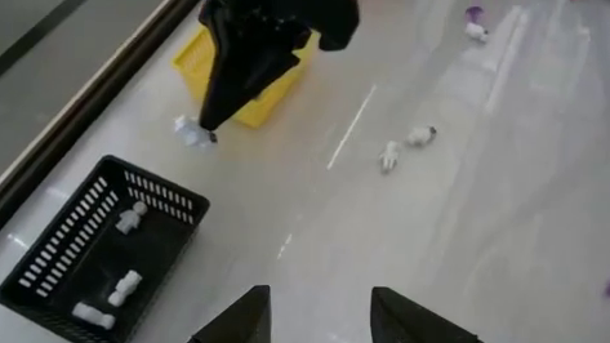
fingertips to the black basket seen at column 81, row 255 along approach axis = 26.4cm
fingertip approach distance the yellow basket seen at column 194, row 58 = 40.2cm
L/R of the yellow basket seen at column 194, row 58 w.r.t. gripper = Left
fingertip-to-black basket seen at column 81, row 255 lateral offset = 20.3cm to the left
